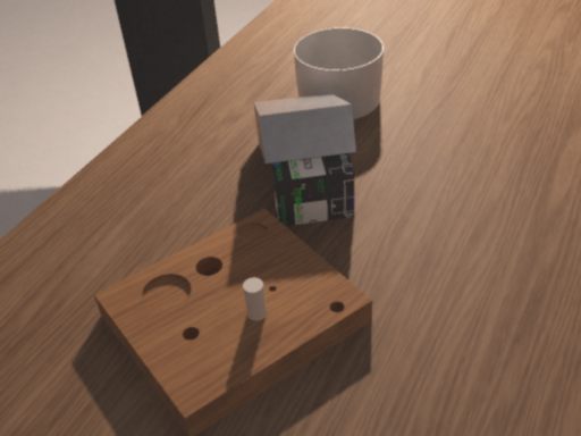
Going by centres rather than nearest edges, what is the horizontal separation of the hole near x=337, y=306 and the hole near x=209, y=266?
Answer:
~12.6 centimeters.
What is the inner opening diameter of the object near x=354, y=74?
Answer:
~10.5 centimeters.
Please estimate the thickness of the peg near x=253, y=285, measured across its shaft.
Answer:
~1.6 centimeters.
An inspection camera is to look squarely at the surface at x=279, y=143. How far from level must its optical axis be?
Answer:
~26 deg.
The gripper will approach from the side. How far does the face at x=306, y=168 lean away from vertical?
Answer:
~90 deg.
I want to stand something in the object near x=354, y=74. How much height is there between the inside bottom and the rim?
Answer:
~6.7 centimeters.
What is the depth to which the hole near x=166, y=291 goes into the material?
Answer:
~0.5 centimeters.
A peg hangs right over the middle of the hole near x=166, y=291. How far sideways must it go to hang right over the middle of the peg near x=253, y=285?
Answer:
~8.6 centimeters.
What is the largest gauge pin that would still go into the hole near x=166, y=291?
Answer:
~4.4 centimeters.
